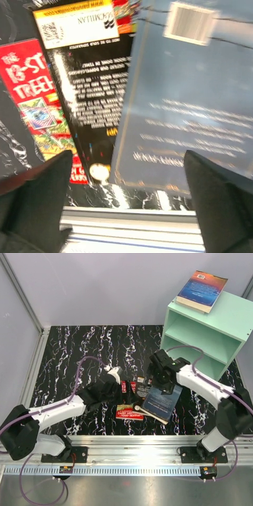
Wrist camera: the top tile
The yellow label located at (73, 23), relative to the gripper: left side or right side?
Answer: Left.
Work out how far the yellow label located at (73, 23) is from the camera's viewpoint. (Unit: inches)
Answer: Roughly 6.6 in.
